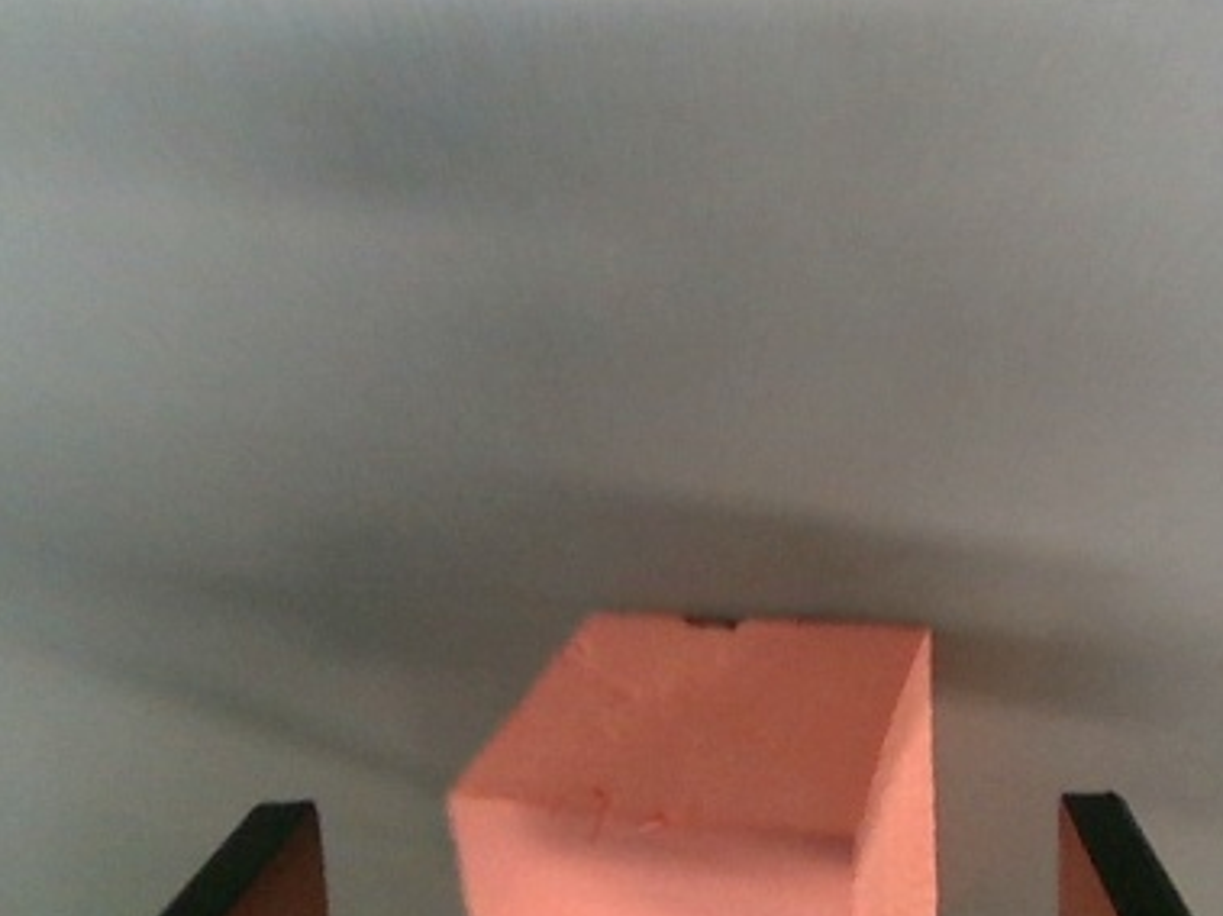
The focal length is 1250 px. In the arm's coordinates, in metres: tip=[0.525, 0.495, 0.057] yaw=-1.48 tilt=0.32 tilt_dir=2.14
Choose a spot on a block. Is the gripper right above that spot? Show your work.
Block: at (692, 830)
Spot straight below the gripper: (712, 788)
Error right in the image ≈ 0.000 m
Error up in the image ≈ -0.001 m
Image right, in the arm's axes = (cos(yaw), sin(yaw)) = (cos(-1.48), sin(-1.48)) = (0.091, -0.996)
Image up, in the arm's axes = (-sin(yaw), cos(yaw)) = (0.996, 0.091)
Move = error right · image right + error up · image up = 0.000 · (0.091, -0.996) + (-0.001) · (0.996, 0.091) = (-0.001, 0.000) m
Target = tip + move = (0.525, 0.495) + (-0.001, 0.000) = (0.524, 0.495) m
Distance to move = √((-0.001)² + 0.000²) = 0.001 m
Lined up (within 0.02 m)? 0.001 < 0.02, so yes
